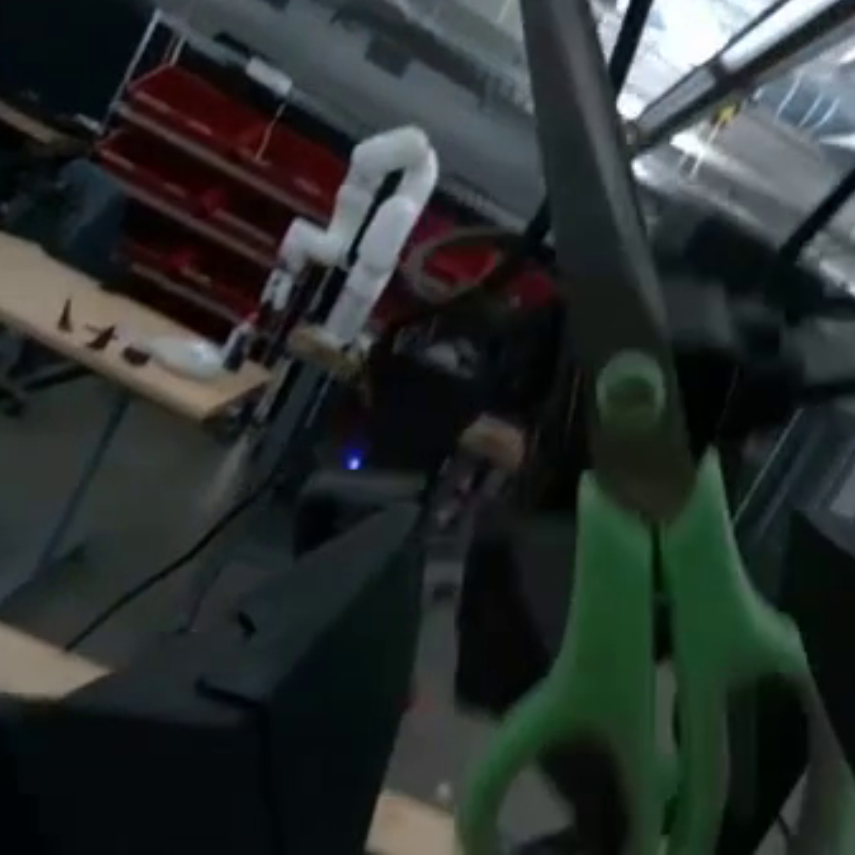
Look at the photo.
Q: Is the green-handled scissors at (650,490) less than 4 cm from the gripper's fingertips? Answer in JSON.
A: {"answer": true}
